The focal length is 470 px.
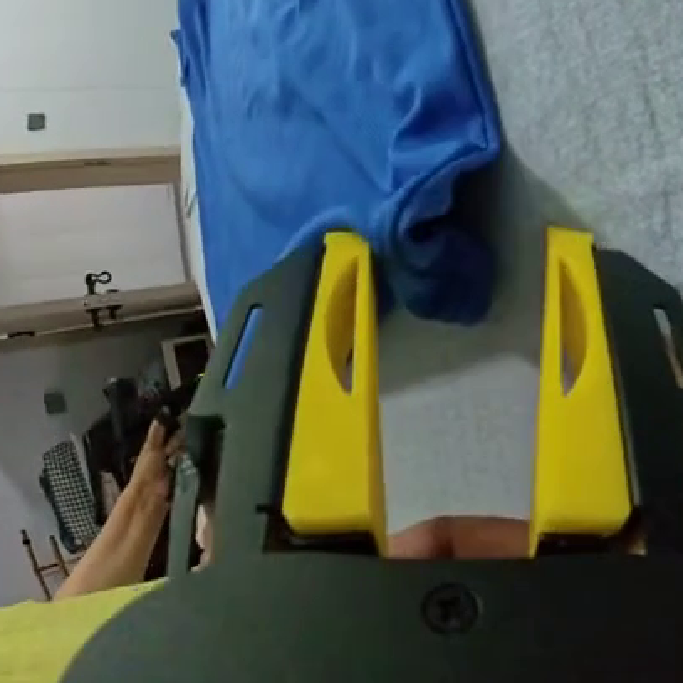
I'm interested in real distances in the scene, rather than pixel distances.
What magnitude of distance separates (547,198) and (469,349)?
0.284 ft

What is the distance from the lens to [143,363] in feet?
7.686

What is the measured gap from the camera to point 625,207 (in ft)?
0.424

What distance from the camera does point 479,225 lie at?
7.59 inches

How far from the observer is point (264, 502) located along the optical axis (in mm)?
72

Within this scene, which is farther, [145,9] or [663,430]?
[145,9]

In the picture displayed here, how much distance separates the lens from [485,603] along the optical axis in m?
0.049

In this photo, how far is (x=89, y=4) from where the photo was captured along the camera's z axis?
2.276 m

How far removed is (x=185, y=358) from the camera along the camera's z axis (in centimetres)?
227.9

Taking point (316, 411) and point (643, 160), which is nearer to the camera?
point (316, 411)

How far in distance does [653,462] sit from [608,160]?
11.5 cm

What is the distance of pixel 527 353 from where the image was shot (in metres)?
0.185

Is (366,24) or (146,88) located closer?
(366,24)

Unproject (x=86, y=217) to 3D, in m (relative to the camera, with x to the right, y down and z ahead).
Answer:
(-1.553, -0.659, 2.568)

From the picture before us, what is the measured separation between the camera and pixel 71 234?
8.302ft

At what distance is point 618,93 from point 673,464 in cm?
12.5

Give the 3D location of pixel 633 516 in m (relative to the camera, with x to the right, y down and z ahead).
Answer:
(0.041, 0.028, 0.058)

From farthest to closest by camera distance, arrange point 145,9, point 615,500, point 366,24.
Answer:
point 145,9, point 366,24, point 615,500

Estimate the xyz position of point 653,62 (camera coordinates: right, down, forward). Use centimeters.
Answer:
(9.6, -8.6, 10.5)

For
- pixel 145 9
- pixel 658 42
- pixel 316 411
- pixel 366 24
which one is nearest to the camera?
pixel 316 411

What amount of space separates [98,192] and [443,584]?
309.2 cm

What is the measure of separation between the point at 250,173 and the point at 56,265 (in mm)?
2612

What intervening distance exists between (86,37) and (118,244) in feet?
4.176
